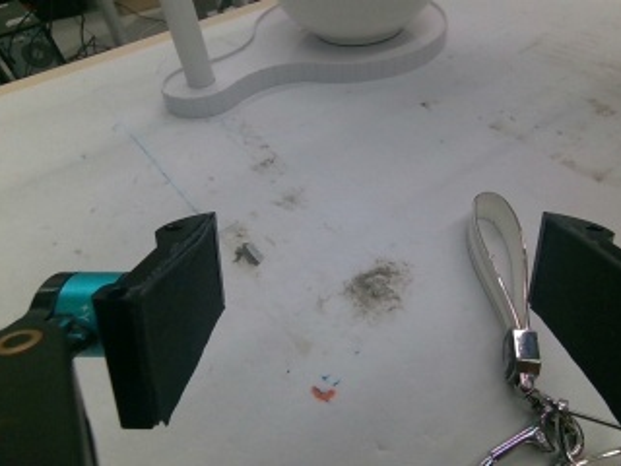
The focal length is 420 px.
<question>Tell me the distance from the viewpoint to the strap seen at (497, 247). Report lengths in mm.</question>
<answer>Close to 197 mm.</answer>
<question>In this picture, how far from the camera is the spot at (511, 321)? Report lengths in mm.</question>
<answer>Roughly 160 mm from the viewpoint.</answer>
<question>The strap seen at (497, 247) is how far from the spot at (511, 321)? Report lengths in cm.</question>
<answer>Around 4.8 cm.</answer>
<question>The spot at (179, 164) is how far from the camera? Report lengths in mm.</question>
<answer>Approximately 271 mm.</answer>
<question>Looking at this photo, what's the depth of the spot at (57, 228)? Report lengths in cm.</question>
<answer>I'd estimate 24.2 cm.</answer>
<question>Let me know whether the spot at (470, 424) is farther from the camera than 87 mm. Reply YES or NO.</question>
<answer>YES</answer>
